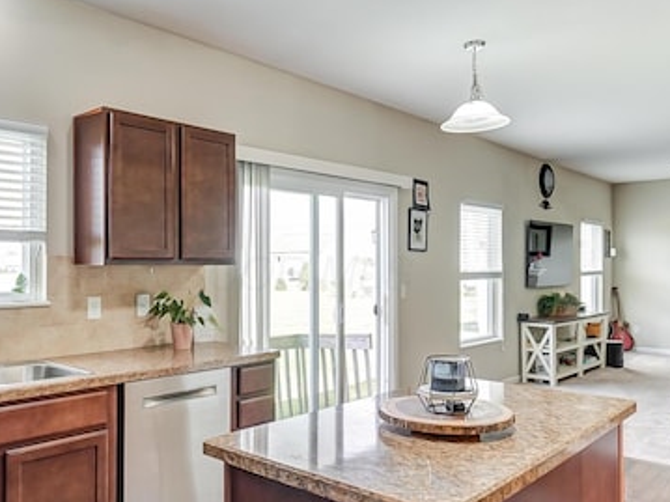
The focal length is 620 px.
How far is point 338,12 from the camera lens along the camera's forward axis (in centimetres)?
330

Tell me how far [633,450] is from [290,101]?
3.50 m

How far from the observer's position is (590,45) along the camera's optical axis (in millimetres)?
3885

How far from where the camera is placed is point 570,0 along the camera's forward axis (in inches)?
128

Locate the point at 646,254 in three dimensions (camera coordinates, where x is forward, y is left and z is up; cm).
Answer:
(993, -479, -7)

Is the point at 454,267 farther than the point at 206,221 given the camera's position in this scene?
Yes

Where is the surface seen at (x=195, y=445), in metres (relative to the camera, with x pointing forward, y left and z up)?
(2.79, 0.65, -0.90)

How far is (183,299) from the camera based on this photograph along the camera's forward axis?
348cm

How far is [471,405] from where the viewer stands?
1753 mm

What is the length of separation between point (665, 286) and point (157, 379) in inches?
360

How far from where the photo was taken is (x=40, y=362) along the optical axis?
2730 millimetres

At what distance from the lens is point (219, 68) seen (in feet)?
12.4

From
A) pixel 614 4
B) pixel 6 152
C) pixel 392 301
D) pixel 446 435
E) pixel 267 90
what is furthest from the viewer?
pixel 392 301

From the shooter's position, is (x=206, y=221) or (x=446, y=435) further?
(x=206, y=221)

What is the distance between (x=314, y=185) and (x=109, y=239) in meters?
1.87

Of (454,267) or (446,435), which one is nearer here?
(446,435)

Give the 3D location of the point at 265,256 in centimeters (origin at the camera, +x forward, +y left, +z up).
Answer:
(391, 45, -4)

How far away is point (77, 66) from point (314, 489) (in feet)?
8.52

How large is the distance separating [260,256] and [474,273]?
3.11 meters

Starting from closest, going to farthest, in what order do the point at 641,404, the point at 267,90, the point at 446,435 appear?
the point at 446,435 < the point at 267,90 < the point at 641,404

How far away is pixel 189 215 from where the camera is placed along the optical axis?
10.4 ft

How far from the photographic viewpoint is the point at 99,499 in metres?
2.43

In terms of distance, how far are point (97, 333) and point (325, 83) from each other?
2.44m
